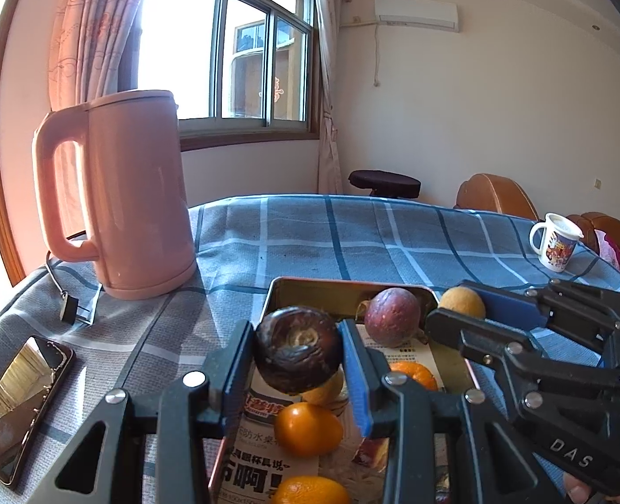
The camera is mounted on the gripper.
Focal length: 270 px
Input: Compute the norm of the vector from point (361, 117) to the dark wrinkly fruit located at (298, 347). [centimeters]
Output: ~264.6 cm
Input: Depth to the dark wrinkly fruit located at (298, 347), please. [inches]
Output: It's roughly 4.1 in from the lens.
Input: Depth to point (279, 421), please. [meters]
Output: It's 0.132 m away.
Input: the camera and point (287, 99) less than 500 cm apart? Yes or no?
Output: yes
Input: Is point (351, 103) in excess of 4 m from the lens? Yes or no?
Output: no
